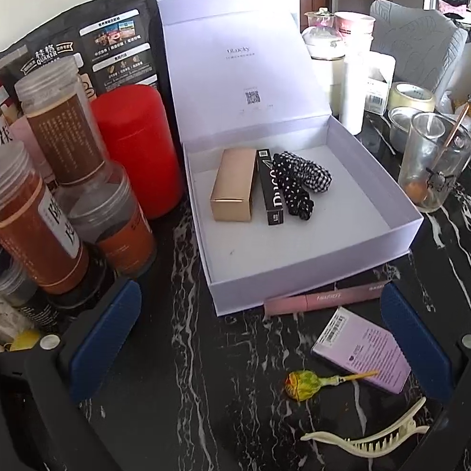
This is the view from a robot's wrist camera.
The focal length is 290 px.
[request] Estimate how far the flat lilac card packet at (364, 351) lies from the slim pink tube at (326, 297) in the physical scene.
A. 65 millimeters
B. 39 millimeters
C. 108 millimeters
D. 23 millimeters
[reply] A.
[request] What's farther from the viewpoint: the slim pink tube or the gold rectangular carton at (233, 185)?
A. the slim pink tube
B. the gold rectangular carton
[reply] B.
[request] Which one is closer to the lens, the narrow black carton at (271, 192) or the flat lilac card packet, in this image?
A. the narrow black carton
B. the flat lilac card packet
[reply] B.
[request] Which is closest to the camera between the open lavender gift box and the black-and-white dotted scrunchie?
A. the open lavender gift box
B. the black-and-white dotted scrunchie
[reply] A.
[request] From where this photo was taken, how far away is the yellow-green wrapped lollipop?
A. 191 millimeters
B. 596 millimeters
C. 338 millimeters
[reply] A.
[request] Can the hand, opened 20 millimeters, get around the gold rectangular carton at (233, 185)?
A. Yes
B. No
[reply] B.
